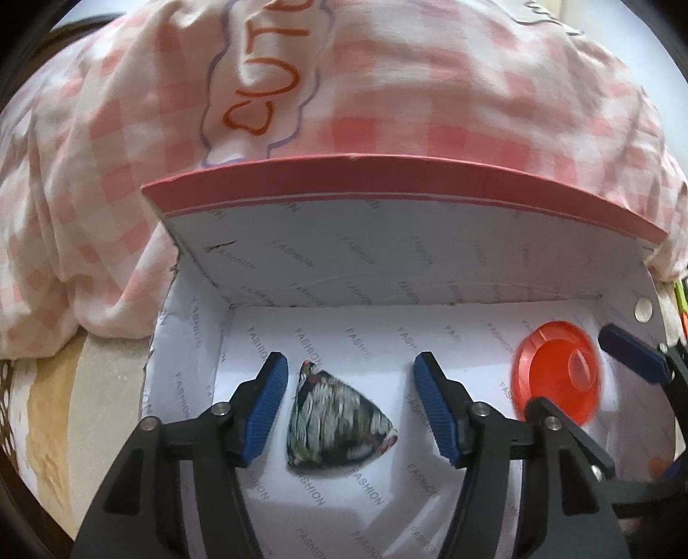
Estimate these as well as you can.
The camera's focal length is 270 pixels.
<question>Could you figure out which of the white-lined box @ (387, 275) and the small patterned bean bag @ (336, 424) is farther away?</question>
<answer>white-lined box</answer>
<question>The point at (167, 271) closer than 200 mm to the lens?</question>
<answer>Yes</answer>
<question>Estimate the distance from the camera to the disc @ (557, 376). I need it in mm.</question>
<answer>103</answer>
